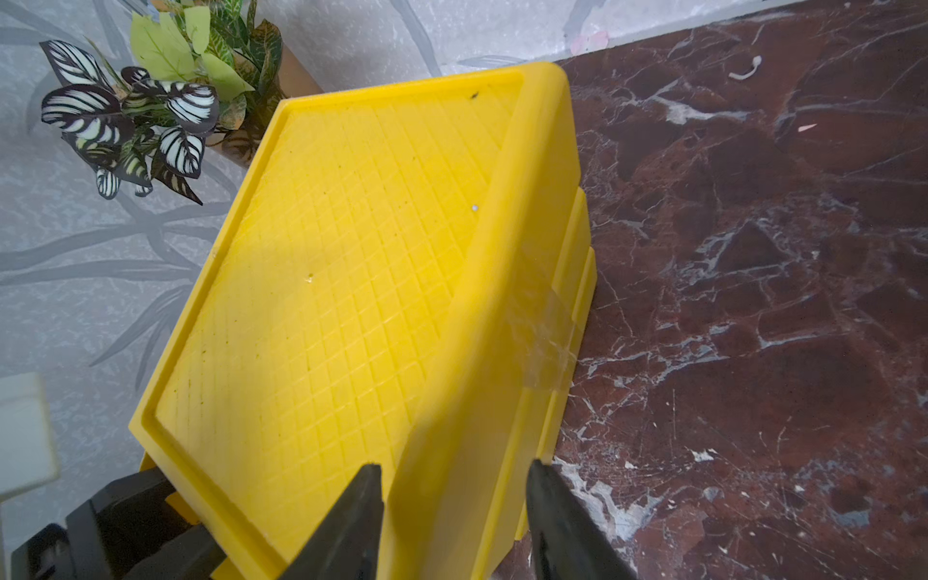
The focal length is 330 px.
distance gripper fingertips→the yellow plastic drawer at x=378, y=331? Answer in a sentence. Answer: It measures 5.6 cm.
